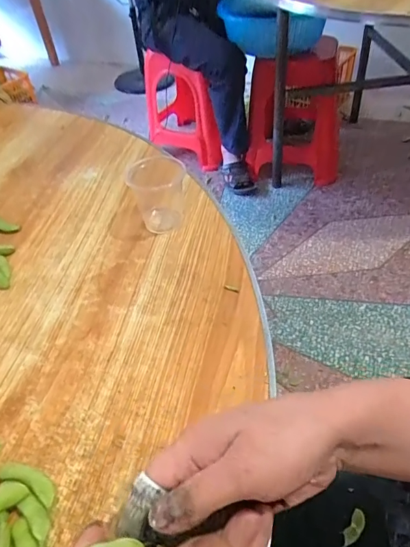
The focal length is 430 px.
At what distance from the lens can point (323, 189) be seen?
5.257ft

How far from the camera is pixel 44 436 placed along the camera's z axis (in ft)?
1.07

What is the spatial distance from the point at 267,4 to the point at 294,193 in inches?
26.32

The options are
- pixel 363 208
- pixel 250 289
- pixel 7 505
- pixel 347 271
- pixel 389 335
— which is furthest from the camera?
pixel 363 208

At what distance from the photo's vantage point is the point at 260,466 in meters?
0.22

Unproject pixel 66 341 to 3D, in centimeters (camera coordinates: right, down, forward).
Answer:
(-12.4, 6.1, 38.6)

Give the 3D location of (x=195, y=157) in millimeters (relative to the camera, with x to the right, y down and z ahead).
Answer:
(-41, -476, 1756)

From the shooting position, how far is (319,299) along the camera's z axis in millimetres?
1289

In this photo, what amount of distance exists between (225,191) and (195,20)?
58.7cm

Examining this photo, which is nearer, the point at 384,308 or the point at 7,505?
the point at 7,505

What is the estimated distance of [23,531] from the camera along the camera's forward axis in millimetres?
272

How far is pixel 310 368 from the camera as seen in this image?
1.14 meters

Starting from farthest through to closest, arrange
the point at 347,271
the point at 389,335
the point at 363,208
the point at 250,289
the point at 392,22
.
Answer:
the point at 363,208 > the point at 347,271 > the point at 389,335 > the point at 392,22 > the point at 250,289

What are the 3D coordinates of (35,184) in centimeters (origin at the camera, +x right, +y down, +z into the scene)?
(-22.4, -11.8, 56.7)

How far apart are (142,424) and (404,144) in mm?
1980

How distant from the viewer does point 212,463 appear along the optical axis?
0.23m

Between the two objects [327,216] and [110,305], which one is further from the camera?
[327,216]

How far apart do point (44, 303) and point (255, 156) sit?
1260 millimetres

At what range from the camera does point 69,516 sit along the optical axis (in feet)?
0.94

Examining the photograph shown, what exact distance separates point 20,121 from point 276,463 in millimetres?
670

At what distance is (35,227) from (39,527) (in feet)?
1.08

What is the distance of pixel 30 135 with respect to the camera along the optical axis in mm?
653

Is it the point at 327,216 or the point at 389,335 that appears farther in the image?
the point at 327,216
